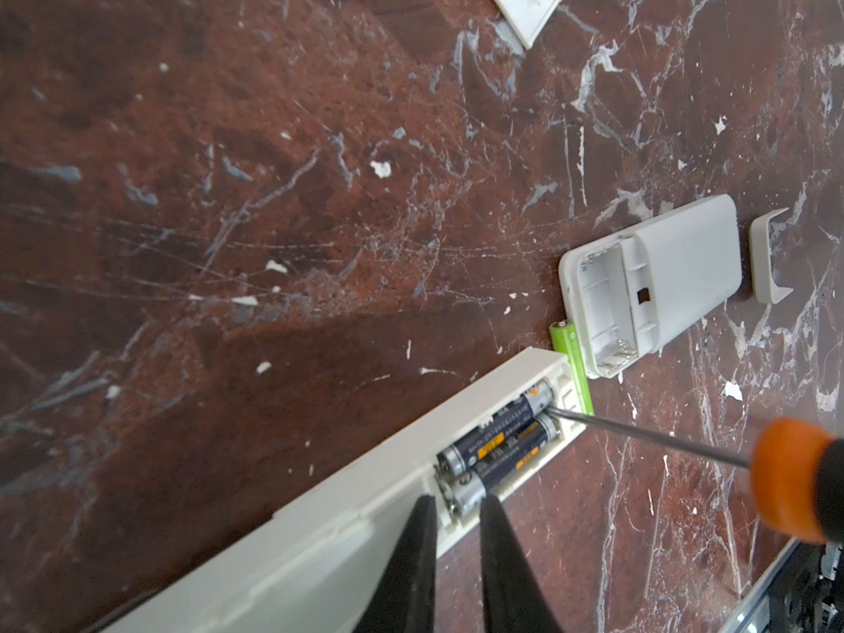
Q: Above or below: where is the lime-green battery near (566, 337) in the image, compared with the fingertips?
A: above
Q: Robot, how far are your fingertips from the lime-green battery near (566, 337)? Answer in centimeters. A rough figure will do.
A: 8
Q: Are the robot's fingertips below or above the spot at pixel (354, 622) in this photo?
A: above
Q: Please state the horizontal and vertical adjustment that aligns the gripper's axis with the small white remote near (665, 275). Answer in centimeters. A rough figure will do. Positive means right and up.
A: 10, 3
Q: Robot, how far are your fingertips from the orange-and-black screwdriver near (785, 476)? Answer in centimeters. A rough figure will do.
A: 7
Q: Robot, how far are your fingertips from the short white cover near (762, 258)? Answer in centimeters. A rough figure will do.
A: 26
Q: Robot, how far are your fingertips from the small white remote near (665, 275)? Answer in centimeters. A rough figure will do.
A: 13
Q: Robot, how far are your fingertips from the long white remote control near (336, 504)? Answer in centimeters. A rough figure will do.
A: 3
